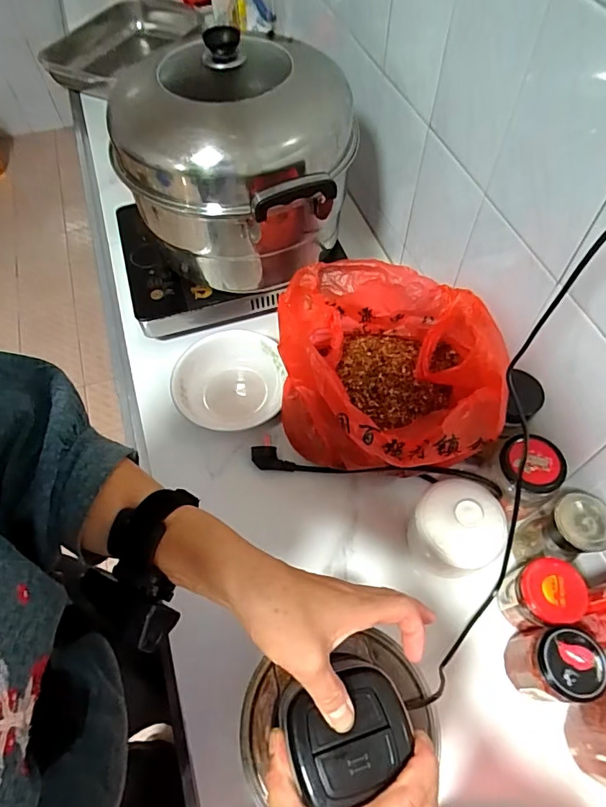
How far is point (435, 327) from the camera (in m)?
0.529
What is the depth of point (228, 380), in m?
0.675
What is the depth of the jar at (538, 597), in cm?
52.4
